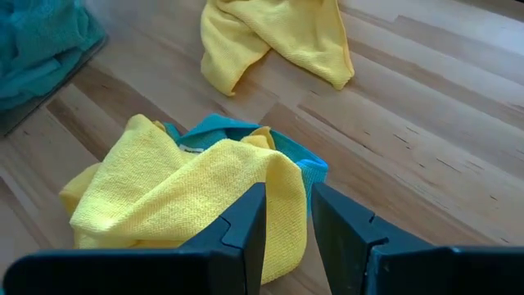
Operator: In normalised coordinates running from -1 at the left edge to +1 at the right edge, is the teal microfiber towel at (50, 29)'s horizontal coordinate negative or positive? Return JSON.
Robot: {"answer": "negative"}
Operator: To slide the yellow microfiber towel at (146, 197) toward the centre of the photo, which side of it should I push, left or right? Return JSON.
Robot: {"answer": "left"}
